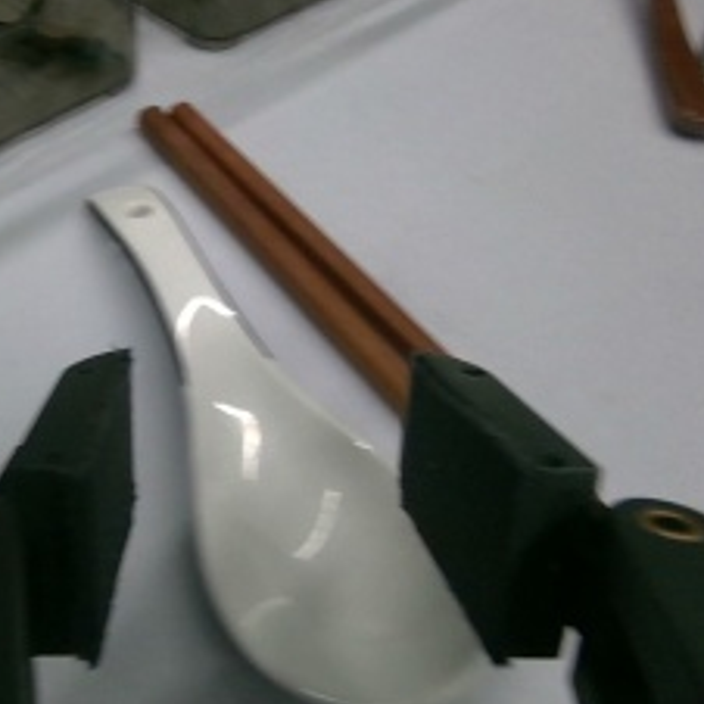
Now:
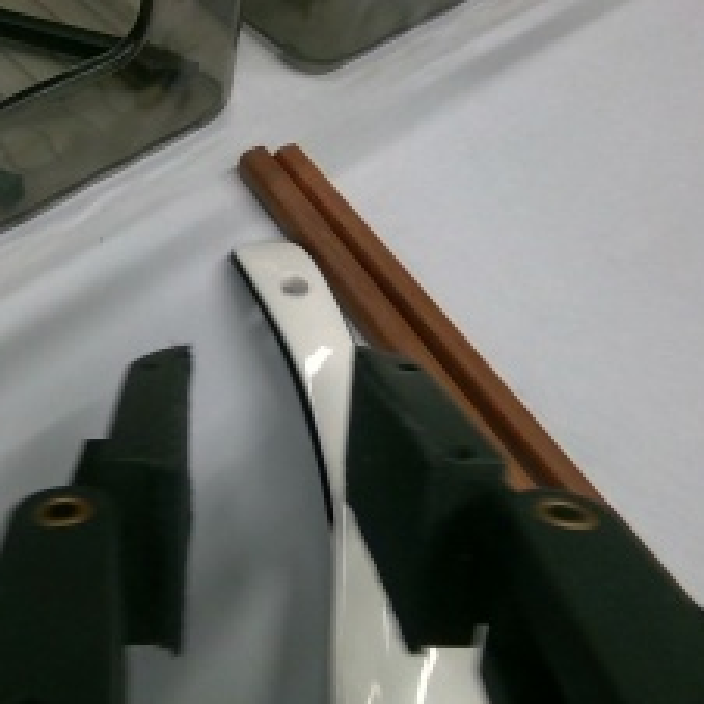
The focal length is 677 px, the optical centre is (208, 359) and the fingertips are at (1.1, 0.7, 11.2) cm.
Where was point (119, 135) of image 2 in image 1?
[37, 100]
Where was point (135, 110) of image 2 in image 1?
[48, 79]
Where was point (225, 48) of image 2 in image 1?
[123, 23]
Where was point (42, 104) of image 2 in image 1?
out of view
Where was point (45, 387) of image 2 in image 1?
out of view
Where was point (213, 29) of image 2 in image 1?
[107, 4]
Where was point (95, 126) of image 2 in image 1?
[12, 91]
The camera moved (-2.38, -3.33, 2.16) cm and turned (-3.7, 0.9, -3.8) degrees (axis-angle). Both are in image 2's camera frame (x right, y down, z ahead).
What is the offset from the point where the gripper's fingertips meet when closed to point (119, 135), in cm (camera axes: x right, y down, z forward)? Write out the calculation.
In image 1: (37, 100)
Lens distortion: small
With the camera's turn undone = (37, 100) rotated by (3.7, -0.9, 3.8) degrees = (40, 36)
Parallax in y = 36 - 135 = -99 px
Pixels from centre = 36 - 359 = -323 px
Depth = (focal length * move down - pixels from centre * move ahead) / parallax = (677 * (-3.33) - (-323) * 2.16) / (-99) = (-2254.41 - (-697.68)) / (-99) = -1556.73 / (-99) = 15.7 cm
Right of the camera = (x - centre x) * depth / focal length = (119 - 208) * 15.7 / 677 = -2.1 cm
Down from the camera = (y - centre y) * depth / focal length = (135 - 359) * 15.7 / 677 = -5.2 cm
From the fingertips = (right, down, depth) - fingertips = (-2.1, -5.2, 15.7) - (1.1, 0.7, 11.2) = (-3.2, -5.9, 4.5) cm
Is that point where the fingertips would close? no
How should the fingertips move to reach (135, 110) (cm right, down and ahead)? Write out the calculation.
In image 1: (48, 79)
Lens distortion: small
With the camera's turn undone = (48, 79) rotated by (3.7, -0.9, 3.8) degrees = (53, 14)
Parallax in y = 14 - 110 = -96 px
Pixels from centre = 14 - 359 = -345 px
Depth = (focal length * move down - pixels from centre * move ahead) / parallax = (677 * (-3.33) - (-345) * 2.16) / (-96) = (-2254.41 - (-745.2)) / (-96) = -1509.21 / (-96) = 15.7 cm
Right of the camera = (x - centre x) * depth / focal length = (135 - 208) * 15.7 / 677 = -1.7 cm
Down from the camera = (y - centre y) * depth / focal length = (110 - 359) * 15.7 / 677 = -5.8 cm
From the fingertips = (right, down, depth) - fingertips = (-1.7, -5.8, 15.7) - (1.1, 0.7, 11.2) = (-2.8, -6.5, 4.5) cm
Is that point where the fingertips would close? no
